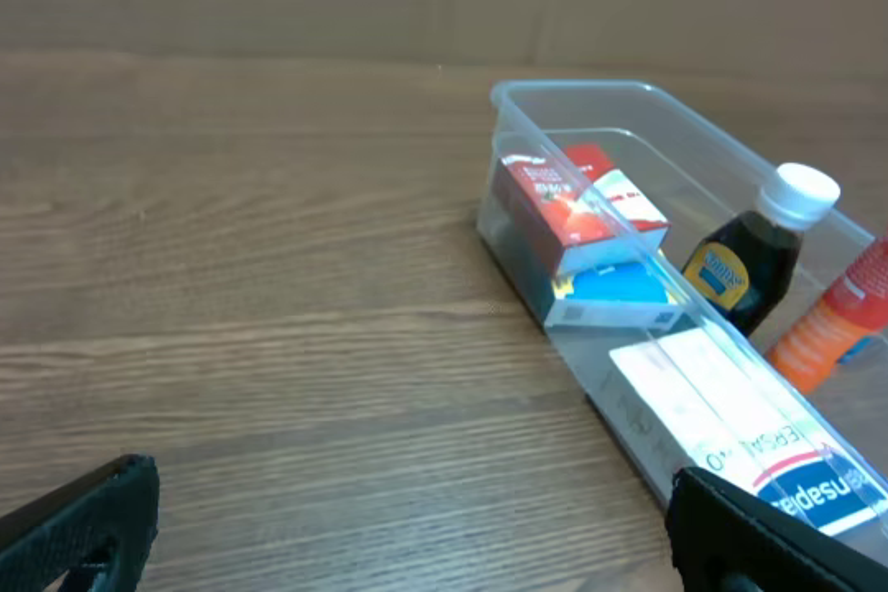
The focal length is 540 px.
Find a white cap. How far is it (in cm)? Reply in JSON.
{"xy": [801, 191], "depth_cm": 25.0}
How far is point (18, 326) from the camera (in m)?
0.27
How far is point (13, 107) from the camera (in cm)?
41.0
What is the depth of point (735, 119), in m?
0.60
